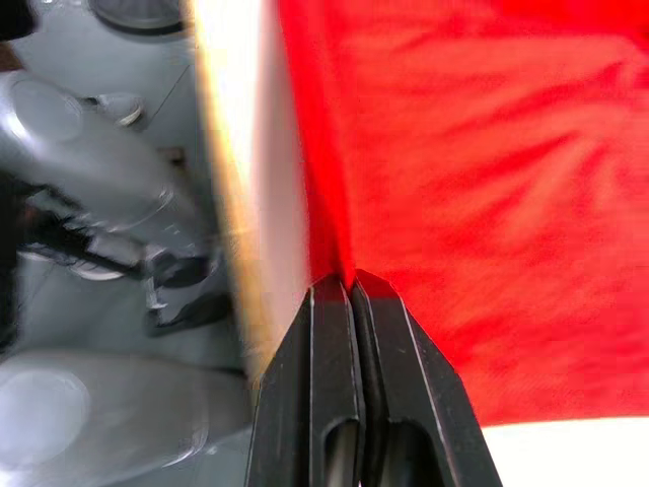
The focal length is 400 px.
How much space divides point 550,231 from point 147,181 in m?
0.375

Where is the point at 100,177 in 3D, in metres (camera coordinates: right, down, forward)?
(-0.208, -0.062, 0.365)

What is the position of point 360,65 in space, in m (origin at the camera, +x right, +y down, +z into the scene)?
(0.018, -0.089, 0.197)

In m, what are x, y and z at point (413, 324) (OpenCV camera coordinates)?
(0.016, 0.015, 0.073)

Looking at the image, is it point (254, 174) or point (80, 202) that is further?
point (80, 202)

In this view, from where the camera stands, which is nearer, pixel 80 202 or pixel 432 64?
pixel 432 64

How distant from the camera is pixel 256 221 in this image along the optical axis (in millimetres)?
156

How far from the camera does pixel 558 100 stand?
8.14 inches

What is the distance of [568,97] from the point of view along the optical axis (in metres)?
0.208

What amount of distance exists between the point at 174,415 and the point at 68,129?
262 millimetres

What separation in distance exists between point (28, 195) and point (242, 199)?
301 millimetres

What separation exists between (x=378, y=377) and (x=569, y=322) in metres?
0.126

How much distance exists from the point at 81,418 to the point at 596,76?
385 millimetres

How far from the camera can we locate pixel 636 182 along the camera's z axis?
193 millimetres

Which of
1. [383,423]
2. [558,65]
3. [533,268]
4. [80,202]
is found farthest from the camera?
[80,202]

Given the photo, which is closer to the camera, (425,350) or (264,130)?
(425,350)

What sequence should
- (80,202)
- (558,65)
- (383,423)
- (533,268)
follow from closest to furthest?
(383,423), (533,268), (558,65), (80,202)

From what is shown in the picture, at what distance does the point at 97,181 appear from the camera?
0.365 m

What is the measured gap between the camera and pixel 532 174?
0.614ft

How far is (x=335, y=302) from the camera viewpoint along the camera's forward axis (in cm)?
7.6

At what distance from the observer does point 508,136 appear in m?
0.195

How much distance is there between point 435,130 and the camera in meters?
0.190

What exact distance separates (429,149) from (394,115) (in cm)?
2.4
